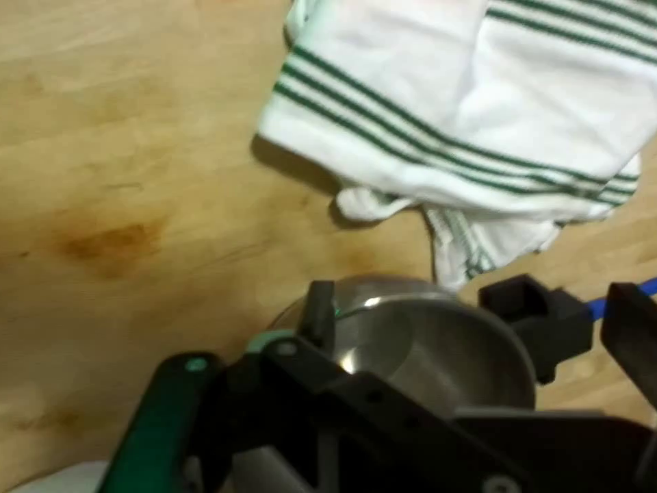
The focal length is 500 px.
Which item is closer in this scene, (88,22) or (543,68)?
(88,22)

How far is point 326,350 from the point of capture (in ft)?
0.437

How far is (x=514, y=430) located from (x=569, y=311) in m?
0.369

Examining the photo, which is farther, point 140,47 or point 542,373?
point 542,373

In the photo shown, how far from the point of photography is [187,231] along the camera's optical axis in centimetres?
38.0

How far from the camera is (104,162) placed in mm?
353

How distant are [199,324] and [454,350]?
7.93 inches

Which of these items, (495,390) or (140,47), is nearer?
(140,47)

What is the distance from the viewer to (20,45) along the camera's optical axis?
32.0 centimetres

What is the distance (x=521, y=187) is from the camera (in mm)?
376

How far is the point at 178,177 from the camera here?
364mm

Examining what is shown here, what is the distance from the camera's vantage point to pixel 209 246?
1.269 feet

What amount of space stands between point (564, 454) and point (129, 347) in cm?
37.9

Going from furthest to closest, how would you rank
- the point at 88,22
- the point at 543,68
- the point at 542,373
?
the point at 542,373 → the point at 543,68 → the point at 88,22

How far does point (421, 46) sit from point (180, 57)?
156 millimetres

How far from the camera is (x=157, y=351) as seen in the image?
41.1 cm

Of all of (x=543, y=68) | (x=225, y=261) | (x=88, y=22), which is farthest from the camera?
(x=225, y=261)

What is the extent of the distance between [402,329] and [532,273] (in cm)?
14.4

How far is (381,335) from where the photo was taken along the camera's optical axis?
405mm

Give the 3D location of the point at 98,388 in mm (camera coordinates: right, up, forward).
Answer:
(-180, -112, 414)

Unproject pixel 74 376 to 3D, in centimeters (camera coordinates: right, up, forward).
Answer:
(-19.4, -10.1, 40.6)

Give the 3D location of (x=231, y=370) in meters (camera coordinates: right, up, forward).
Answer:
(-0.022, -0.028, 0.116)

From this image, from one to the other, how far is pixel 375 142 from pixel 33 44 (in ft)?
0.707
